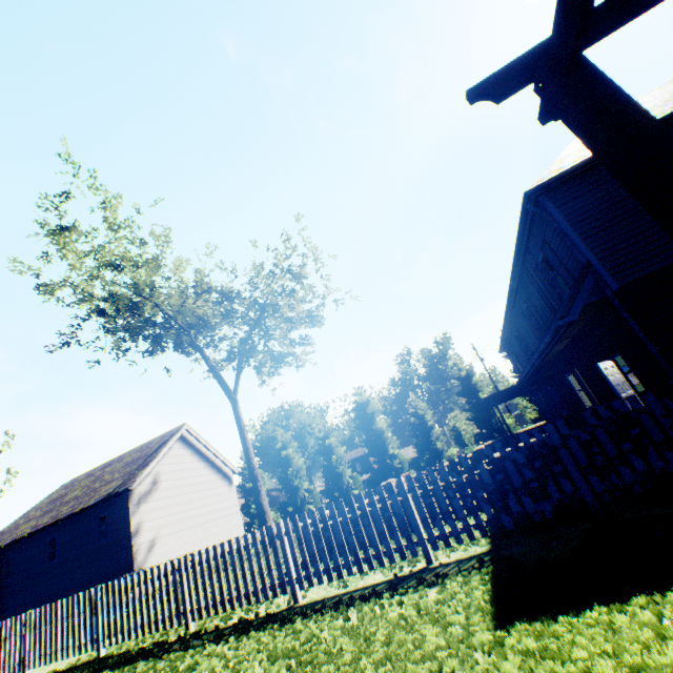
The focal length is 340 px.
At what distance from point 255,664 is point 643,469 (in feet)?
19.2

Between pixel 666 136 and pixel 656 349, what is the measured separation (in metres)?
8.70

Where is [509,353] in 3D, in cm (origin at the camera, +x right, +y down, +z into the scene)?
(1305, 131, 2539)

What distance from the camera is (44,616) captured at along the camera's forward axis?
8.55 metres

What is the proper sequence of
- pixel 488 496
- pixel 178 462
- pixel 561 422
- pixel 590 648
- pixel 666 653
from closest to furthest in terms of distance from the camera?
1. pixel 666 653
2. pixel 590 648
3. pixel 561 422
4. pixel 488 496
5. pixel 178 462

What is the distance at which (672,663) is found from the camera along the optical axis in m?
2.04

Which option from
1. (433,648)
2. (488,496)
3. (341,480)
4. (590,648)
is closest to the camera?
(590,648)

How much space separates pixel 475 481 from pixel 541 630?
2.93 metres

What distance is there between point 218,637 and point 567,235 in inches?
467

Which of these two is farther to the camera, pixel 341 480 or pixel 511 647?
pixel 341 480

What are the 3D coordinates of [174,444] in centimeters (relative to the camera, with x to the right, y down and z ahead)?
(-1285, 853, 2662)

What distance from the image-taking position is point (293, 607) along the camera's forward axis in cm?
606

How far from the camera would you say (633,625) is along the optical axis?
233 cm

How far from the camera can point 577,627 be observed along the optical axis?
260 cm

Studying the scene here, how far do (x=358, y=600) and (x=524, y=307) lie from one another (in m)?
15.0

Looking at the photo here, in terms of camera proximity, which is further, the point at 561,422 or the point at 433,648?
the point at 561,422

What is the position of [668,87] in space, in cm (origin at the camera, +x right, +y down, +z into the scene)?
(1211, -908, 1228)

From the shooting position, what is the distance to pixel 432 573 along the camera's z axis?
16.8 feet

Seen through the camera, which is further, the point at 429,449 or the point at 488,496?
the point at 429,449

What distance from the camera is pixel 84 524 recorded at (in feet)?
74.2

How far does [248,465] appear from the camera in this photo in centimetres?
1873

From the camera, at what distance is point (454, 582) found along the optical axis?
4266 millimetres

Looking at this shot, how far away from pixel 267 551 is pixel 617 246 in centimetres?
1078
